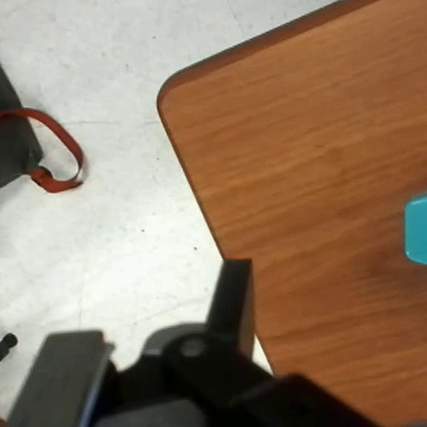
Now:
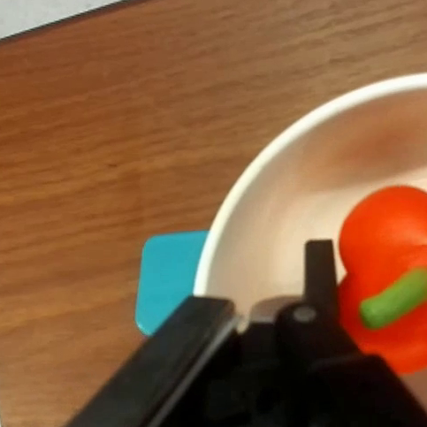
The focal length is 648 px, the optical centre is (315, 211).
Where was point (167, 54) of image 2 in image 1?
[350, 59]
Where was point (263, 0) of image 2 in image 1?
[420, 9]
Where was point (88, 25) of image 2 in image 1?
[283, 46]
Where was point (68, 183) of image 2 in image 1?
[285, 164]
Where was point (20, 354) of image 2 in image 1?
[269, 288]
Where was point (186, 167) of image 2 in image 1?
[376, 138]
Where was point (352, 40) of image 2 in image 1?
out of view
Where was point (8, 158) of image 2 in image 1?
[234, 153]
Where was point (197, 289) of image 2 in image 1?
out of view
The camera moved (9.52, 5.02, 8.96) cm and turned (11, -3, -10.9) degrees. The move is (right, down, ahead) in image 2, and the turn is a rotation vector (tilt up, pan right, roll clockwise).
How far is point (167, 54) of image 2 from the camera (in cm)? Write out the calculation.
Same point in image 1: (350, 59)
Lens distortion: small
Without the rotation = (350, 59) rotated by (-11, 3, 10.9) degrees = (399, 197)
Disparity in x = 399 - 167 = 232 px
Pixels from centre = 399 - 315 = 84 px
Depth = (focal length * move right - pixels from centre * move ahead) / disparity = (648 * 9.52 - 84 * 8.96) / 232 = (6168.96 - 752.64) / 232 = 5416.32 / 232 = 23.3 cm
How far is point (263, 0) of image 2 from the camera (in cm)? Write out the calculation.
Same point in image 1: (420, 9)
Lens distortion: small
Without the rotation = (420, 9) rotated by (-11, 3, 10.9) degrees = (474, 163)
Disparity in x = 474 - 263 = 211 px
Pixels from centre = 474 - 315 = 159 px
Depth = (focal length * move right - pixels from centre * move ahead) / disparity = (648 * 9.52 - 159 * 8.96) / 211 = (6168.96 - 1424.64) / 211 = 4744.32 / 211 = 22.5 cm
